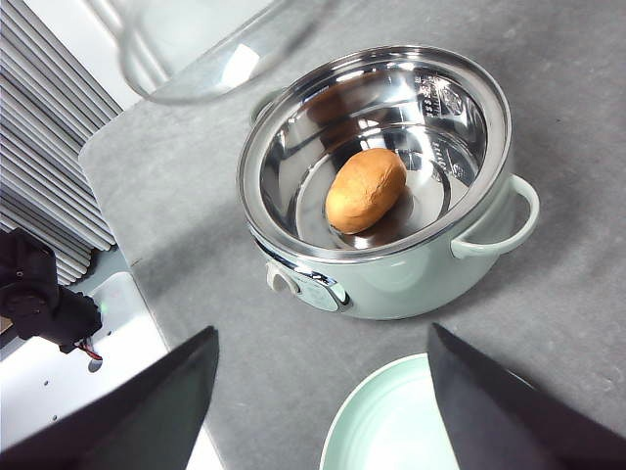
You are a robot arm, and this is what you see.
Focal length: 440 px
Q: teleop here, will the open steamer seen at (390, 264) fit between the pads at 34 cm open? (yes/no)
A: yes
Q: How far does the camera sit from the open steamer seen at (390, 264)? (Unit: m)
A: 0.33
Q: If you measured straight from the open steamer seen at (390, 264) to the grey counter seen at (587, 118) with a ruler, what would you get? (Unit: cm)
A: 31
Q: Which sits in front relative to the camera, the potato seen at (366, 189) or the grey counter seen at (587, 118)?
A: potato
